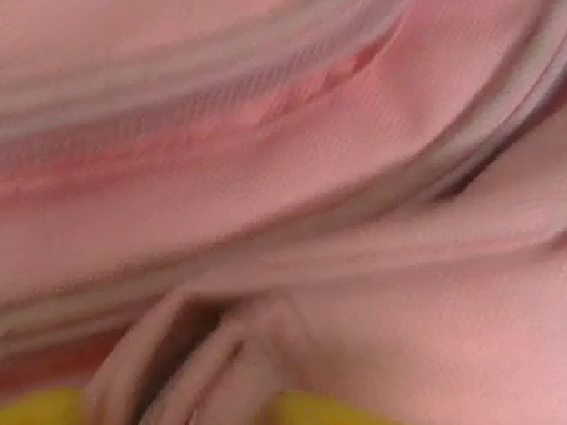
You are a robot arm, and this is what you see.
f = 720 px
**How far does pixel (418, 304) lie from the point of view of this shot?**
About 102 mm

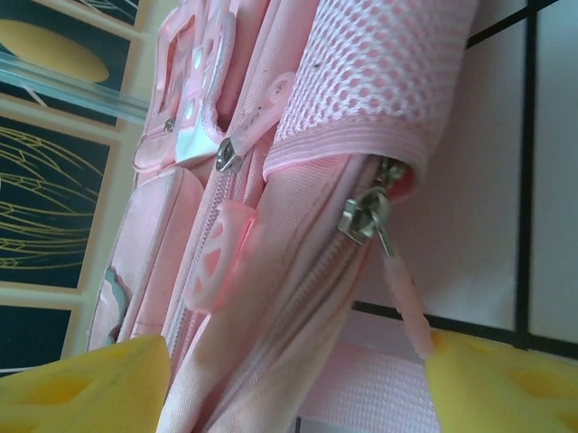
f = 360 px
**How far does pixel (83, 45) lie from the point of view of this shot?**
About 592 mm

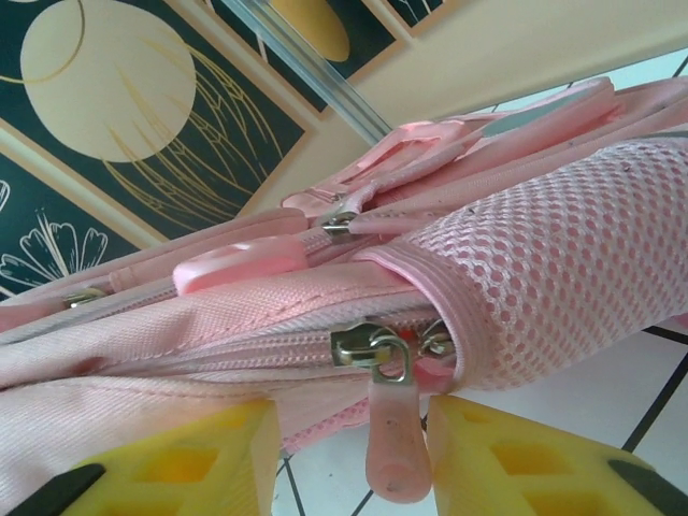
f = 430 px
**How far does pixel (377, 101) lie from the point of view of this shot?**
About 732 mm

